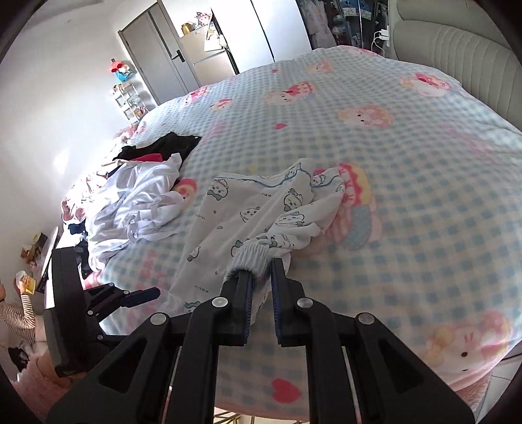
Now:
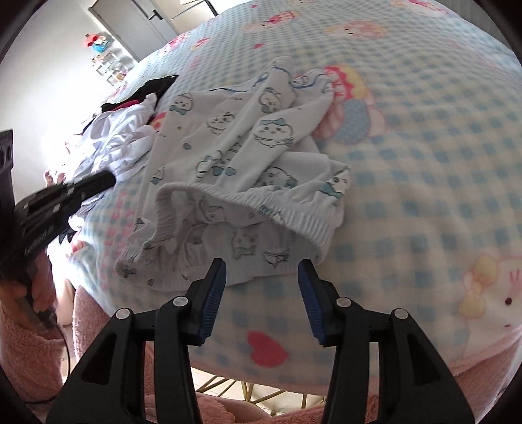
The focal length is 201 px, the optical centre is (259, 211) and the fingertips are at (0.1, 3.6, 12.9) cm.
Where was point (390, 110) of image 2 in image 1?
[387, 217]
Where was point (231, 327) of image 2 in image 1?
[260, 376]
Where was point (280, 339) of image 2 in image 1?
[296, 384]
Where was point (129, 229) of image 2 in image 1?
[161, 290]
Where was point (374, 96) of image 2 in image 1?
[376, 201]
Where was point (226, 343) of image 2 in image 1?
[254, 387]
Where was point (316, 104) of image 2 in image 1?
[329, 200]
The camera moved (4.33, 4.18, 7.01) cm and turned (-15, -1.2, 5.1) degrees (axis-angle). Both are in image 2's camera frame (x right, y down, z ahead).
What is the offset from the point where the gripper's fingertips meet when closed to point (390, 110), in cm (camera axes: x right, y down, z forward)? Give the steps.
Match in image 1: (387, 217)
Lens distortion: too large to triangulate
Estimated depth ≈ 17.3 cm
Right of the camera ≈ 15.0 cm
Down from the camera ≈ -11.7 cm
From the fingertips = (right, down, depth) - fingertips = (15.0, -11.7, 17.3) - (0.1, 3.6, 12.9) = (14.9, -15.3, 4.4) cm
Would closing now pinch that exact spot? no
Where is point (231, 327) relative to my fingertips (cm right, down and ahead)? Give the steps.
Match in image 1: (260, 376)
Lens distortion: too large to triangulate
Estimated depth ≈ 15.1 cm
Right of the camera ≈ -2.5 cm
Down from the camera ≈ 9.9 cm
From the fingertips = (right, down, depth) - fingertips = (-2.5, 9.9, 15.1) - (0.1, 3.6, 12.9) = (-2.6, 6.3, 2.2) cm
Would closing now pinch that exact spot? no
